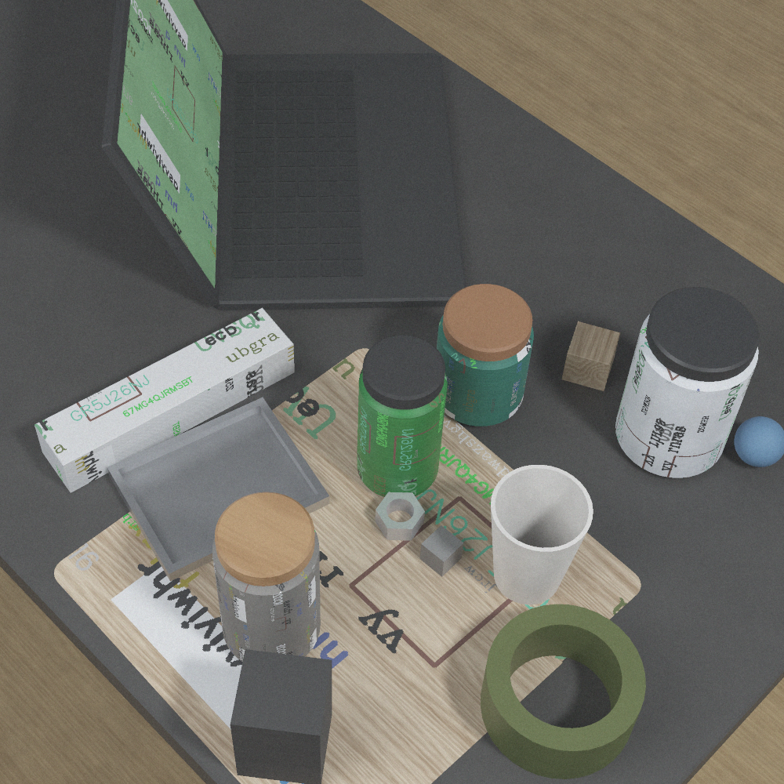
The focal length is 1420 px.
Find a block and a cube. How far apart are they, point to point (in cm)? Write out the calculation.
Block: at (282, 716), depth ≈ 89.8 cm
Cube: at (441, 550), depth ≈ 104.5 cm
Difference in the image plane ≈ 13.8 cm
Depth difference = 104.5 - 89.8 = 14.7 cm
Total distance = √(difference in the image plane² + depth difference²) = √(13.8² + 14.7²) = 20.2 cm
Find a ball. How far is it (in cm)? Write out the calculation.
Position in the image: (760, 441)
Opposite edges: (759, 416), (759, 466)
Span in the image = 466 - 416 = 50 px
Real span ≈ 3.9 cm
Depth = focal length · real span / span in the image = 1420 · 3.9 / 50 = 110.8 cm
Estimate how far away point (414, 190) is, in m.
1.280
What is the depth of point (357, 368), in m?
1.171
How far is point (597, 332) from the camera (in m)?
1.157
